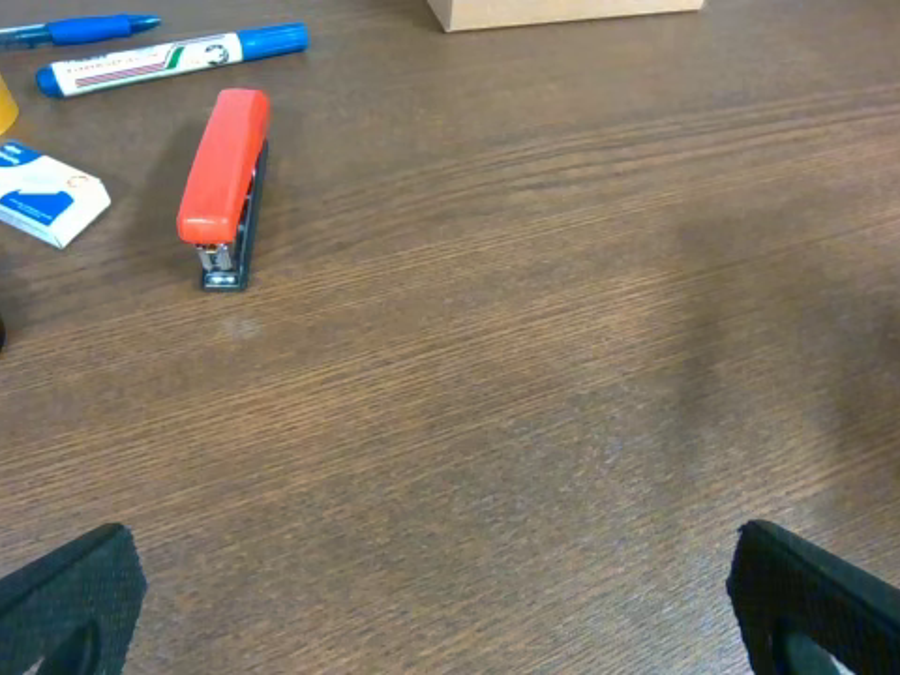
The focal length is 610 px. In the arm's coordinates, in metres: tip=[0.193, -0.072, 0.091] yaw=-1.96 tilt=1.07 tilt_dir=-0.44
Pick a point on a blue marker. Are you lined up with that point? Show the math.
Blue marker: pixel (70, 77)
Going straight down, the gripper lands at: (407, 653)
Offset right in the image ≈ -0.178 m
Offset up in the image ≈ 0.250 m
Image right, in the arm's axes = (cos(yaw), sin(yaw)) = (cos(-1.96), sin(-1.96)) = (-0.379, -0.925)
Image up, in the arm's axes = (-sin(yaw), cos(yaw)) = (0.925, -0.379)
Move = offset right × image right + offset up × image up = -0.178 × (-0.379, -0.925) + 0.250 × (0.925, -0.379) = (0.299, 0.070) m
New position = tip + move = (0.193, -0.072) + (0.299, 0.070) = (0.492, -0.002) m
Length of the move = √(0.299² + 0.070²) = 0.307 m
Lined up (within 0.02 m)? 0.307 ≥ 0.02, so no
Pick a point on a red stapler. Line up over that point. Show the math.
Red stapler: pixel (224, 190)
Going straight down, the gripper lands at: (407, 653)
Offset right in the image ≈ -0.077 m
Offset up in the image ≈ 0.148 m
Image right, in the arm's axes = (cos(yaw), sin(yaw)) = (cos(-1.96), sin(-1.96)) = (-0.379, -0.925)
Image up, in the arm's axes = (-sin(yaw), cos(yaw)) = (0.925, -0.379)
Move = offset right × image right + offset up × image up = -0.077 × (-0.379, -0.925) + 0.148 × (0.925, -0.379) = (0.166, 0.015) m
New position = tip + move = (0.193, -0.072) + (0.166, 0.015) = (0.359, -0.057) m
Length of the move = √(0.166² + 0.015²) = 0.167 m
Lined up before the move (within 0.02 m)? 0.167 ≥ 0.02, so no
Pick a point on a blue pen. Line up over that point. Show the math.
Blue pen: pixel (90, 29)
Going straight down, the gripper lands at: (407, 653)
Offset right in the image ≈ -0.187 m
Offset up in the image ≈ 0.301 m
Image right, in the arm's axes = (cos(yaw), sin(yaw)) = (cos(-1.96), sin(-1.96)) = (-0.379, -0.925)
Image up, in the arm's axes = (-sin(yaw), cos(yaw)) = (0.925, -0.379)
Move = offset right × image right + offset up × image up = -0.187 × (-0.379, -0.925) + 0.301 × (0.925, -0.379) = (0.349, 0.059) m
New position = tip + move = (0.193, -0.072) + (0.349, 0.059) = (0.542, -0.013) m
Length of the move = √(0.349² + 0.059²) = 0.354 m
Lined up before the move (within 0.02 m)? 0.354 ≥ 0.02, so no
